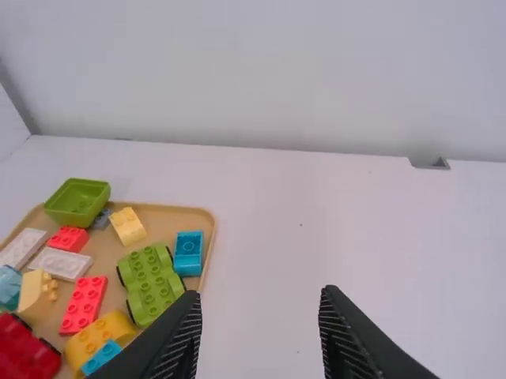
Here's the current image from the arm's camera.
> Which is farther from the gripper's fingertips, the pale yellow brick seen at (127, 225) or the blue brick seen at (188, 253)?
pale yellow brick
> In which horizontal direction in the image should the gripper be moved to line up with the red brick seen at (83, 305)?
left
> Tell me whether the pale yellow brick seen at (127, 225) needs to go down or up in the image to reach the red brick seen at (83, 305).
down
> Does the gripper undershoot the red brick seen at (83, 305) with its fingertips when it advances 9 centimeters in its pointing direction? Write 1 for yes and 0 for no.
1
